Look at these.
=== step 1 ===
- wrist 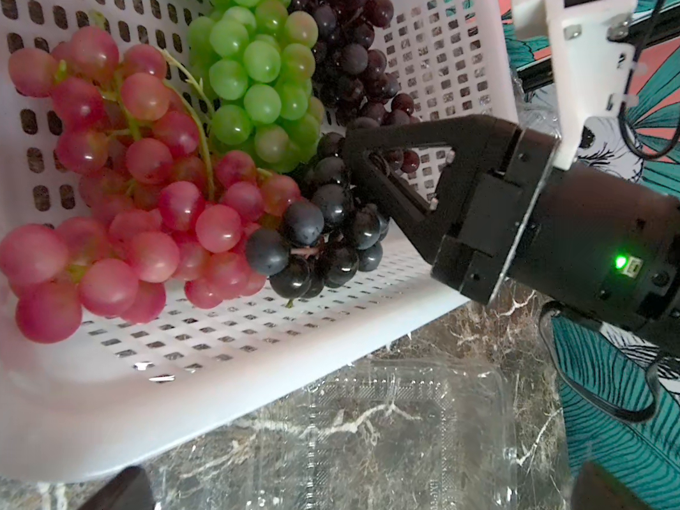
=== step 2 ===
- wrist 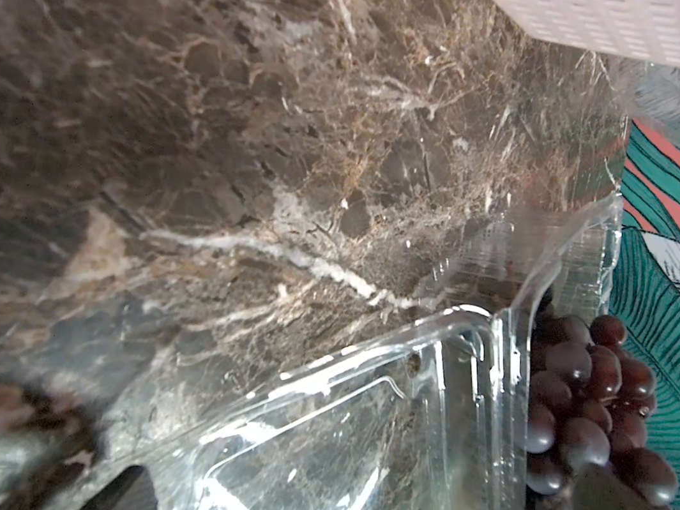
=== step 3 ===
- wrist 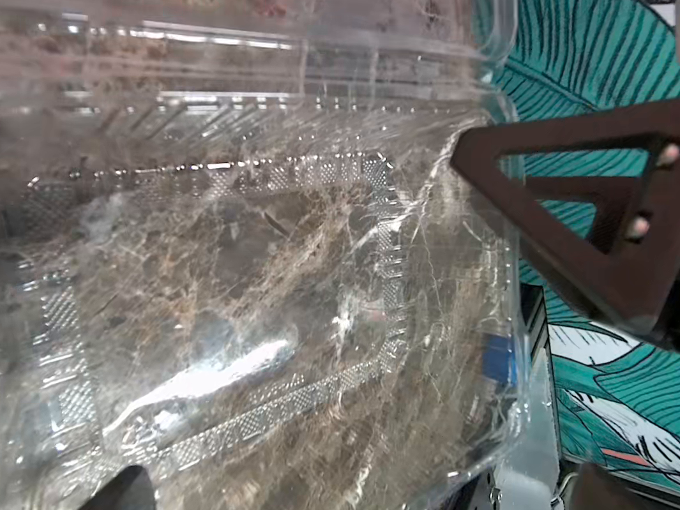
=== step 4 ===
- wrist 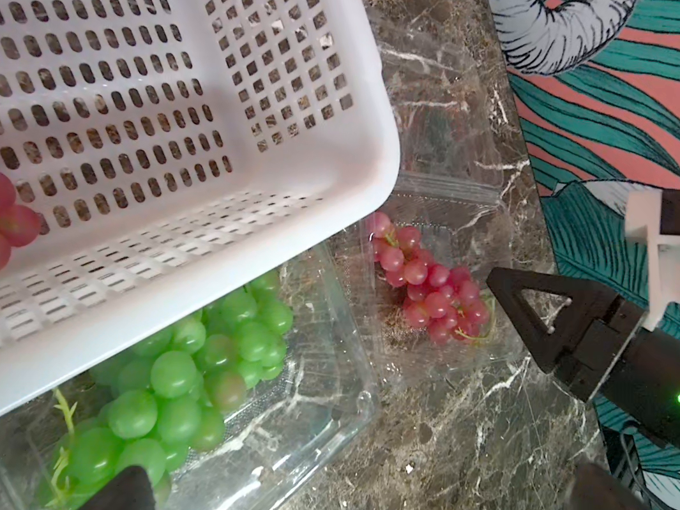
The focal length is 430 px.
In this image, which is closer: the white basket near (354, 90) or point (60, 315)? Of the white basket near (354, 90) and point (60, 315), the lower depth value goes to point (60, 315).
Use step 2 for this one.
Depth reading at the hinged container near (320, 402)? Measured from the camera, the hinged container near (320, 402) is 0.160 m away.
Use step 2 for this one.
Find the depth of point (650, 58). Seen from the camera, point (650, 58) lies at a depth of 0.182 m.
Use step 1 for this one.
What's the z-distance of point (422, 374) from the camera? The distance between the lens and point (422, 374) is 0.386 m.
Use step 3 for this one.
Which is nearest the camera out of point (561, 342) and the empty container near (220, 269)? Of point (561, 342) and the empty container near (220, 269), the camera is closer to the empty container near (220, 269).
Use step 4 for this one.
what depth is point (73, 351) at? The estimated depth of point (73, 351) from the camera is 0.135 m.
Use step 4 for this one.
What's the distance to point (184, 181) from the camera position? The range from the camera to point (184, 181) is 0.268 m.
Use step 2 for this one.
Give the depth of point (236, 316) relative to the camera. The picture puts point (236, 316) at a depth of 0.125 m.
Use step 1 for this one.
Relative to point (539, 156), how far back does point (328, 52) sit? With point (539, 156) set to zero depth, point (328, 52) sits at 0.137 m.
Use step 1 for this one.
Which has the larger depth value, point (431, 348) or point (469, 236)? Of point (431, 348) and point (469, 236), the one farther from the camera is point (431, 348).
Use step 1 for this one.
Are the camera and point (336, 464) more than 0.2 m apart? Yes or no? Yes
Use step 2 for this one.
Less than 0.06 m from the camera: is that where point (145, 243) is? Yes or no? No
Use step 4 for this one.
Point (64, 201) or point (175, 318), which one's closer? Of point (175, 318) and point (64, 201), nearest the camera position is point (175, 318).
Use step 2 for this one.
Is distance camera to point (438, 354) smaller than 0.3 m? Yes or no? Yes
